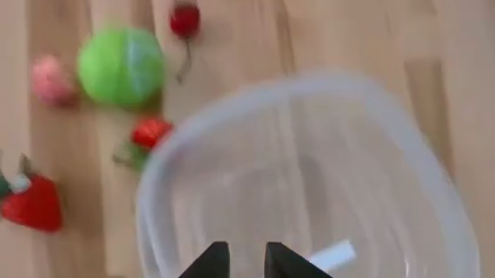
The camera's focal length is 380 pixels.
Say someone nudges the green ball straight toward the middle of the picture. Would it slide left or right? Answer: right
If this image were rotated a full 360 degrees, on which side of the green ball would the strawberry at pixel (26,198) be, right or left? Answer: left
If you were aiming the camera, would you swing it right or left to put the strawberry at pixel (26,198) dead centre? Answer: left
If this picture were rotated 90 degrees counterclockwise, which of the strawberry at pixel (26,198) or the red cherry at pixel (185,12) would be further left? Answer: the red cherry
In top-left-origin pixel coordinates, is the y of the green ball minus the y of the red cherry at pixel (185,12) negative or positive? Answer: positive
